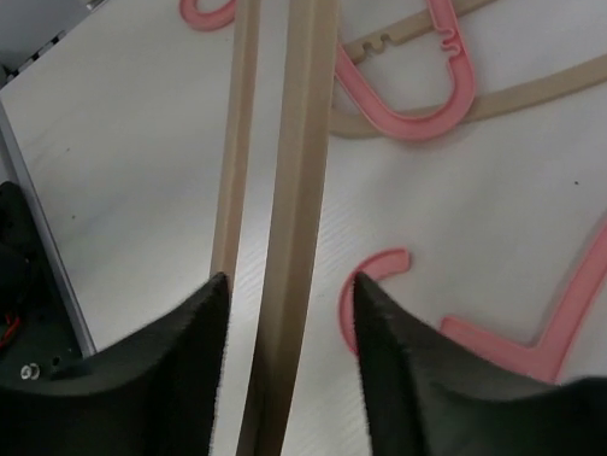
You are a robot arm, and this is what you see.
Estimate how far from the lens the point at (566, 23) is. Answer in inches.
Around 12.5 inches
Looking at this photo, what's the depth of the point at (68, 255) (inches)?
Around 15.4 inches
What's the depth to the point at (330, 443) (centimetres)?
Around 28.0 centimetres
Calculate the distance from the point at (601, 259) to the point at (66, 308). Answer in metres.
Around 0.374 metres
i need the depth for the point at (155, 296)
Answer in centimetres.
Around 35.2 centimetres
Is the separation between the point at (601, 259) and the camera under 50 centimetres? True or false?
True
